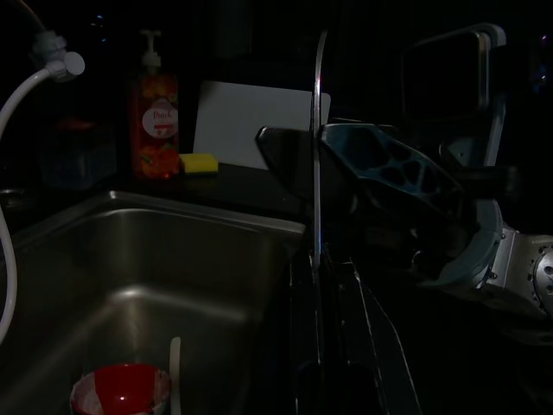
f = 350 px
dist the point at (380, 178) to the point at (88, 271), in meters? 0.589 meters.
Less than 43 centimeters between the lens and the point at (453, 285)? Yes.
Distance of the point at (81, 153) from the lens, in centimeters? 58.3 centimeters.
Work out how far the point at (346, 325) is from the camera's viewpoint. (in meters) 0.072 meters.
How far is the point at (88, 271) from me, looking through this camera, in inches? 22.6 inches.
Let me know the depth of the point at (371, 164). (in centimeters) 11.5 centimeters.
